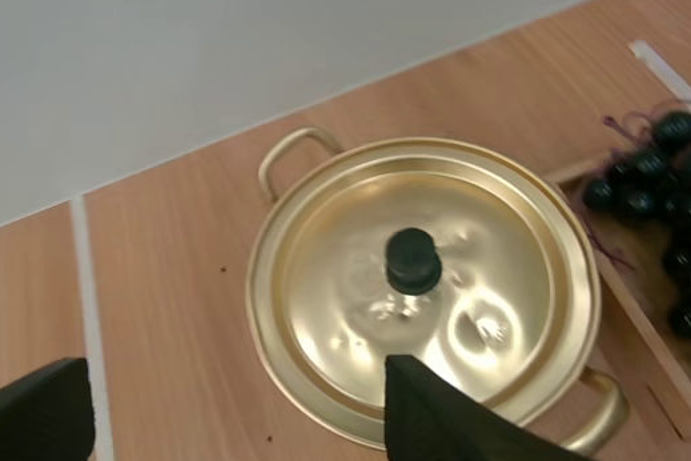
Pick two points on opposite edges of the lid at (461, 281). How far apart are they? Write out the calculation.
True size: about 16.5 cm
Edge pixels: (249, 317), (592, 260)
Size in pixels = sqrt((592 - 249)^2 + (317 - 260)^2) = 348 px
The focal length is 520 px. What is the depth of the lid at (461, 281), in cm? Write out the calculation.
Distance = focal length * true size / size in pixels = 520 * 16.5 / 348 = 24.7 cm
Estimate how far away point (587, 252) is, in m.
0.237
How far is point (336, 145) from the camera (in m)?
0.371
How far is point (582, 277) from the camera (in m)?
0.235
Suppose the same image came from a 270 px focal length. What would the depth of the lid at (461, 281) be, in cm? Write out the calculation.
Distance = focal length * true size / size in pixels = 270 * 16.5 / 348 = 12.8 cm
